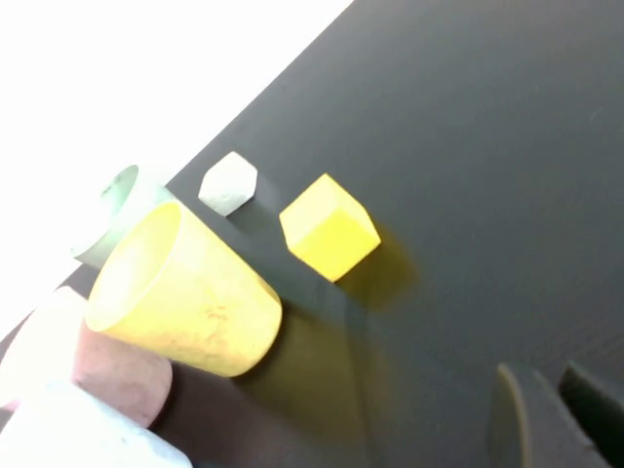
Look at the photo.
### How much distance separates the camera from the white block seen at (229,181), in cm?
Roughly 45.6 cm from the viewpoint.

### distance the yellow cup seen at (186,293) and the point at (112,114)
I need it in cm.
I'd say 36.0 cm.

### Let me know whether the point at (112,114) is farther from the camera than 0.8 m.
no

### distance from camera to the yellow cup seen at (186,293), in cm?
Roughly 28.8 cm.

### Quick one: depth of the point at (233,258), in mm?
It's roughly 320 mm from the lens.

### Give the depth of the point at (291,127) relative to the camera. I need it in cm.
Depth: 48.4 cm.

